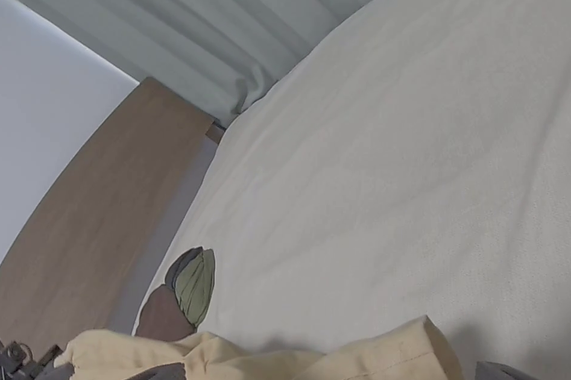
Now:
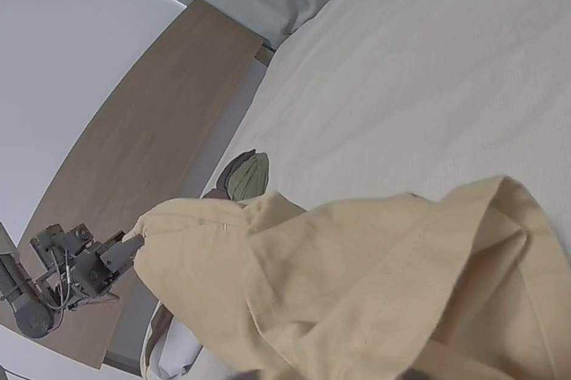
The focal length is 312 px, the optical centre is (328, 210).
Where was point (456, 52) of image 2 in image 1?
[385, 178]
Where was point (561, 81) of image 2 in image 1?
[478, 232]
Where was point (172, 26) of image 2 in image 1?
[123, 105]
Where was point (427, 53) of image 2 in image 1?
[358, 173]
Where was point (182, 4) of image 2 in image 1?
[134, 81]
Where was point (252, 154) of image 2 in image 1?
[200, 252]
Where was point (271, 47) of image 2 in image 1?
[221, 126]
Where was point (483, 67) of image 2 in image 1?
[408, 203]
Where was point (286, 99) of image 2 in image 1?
[232, 192]
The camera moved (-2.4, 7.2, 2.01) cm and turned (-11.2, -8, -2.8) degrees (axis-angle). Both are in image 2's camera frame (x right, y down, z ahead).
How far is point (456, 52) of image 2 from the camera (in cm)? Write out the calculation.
Same point in image 1: (385, 178)
Lens distortion: too large to triangulate
Depth ~ 29.5 cm
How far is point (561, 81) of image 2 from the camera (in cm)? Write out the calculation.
Same point in image 1: (478, 232)
Lens distortion: too large to triangulate
Depth ~ 17.7 cm
